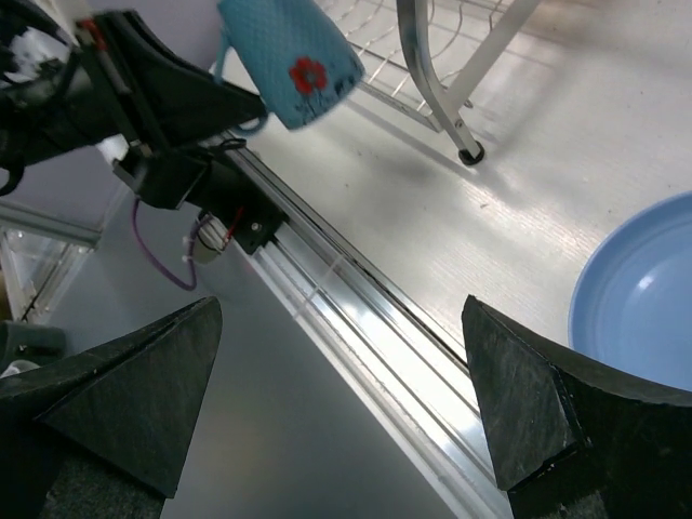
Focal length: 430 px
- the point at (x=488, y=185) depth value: 39 cm
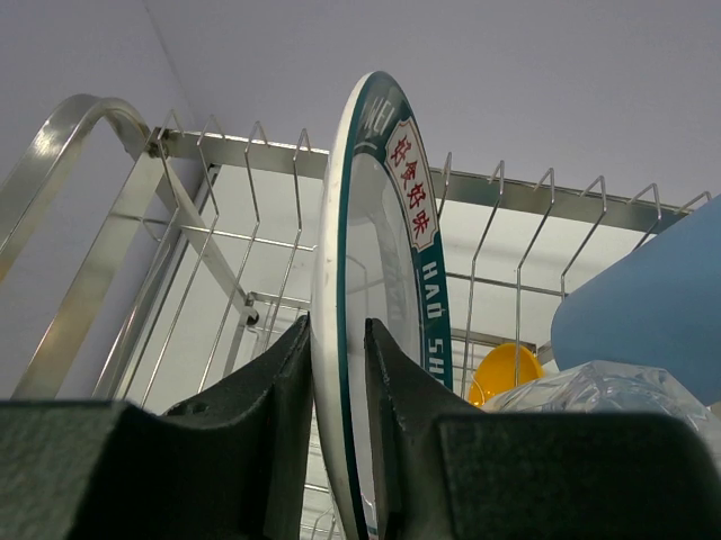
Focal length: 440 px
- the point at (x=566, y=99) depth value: 56 cm
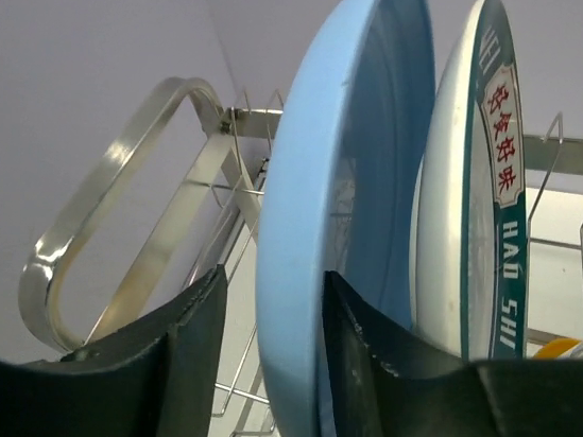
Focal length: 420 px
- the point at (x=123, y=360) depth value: 7 cm
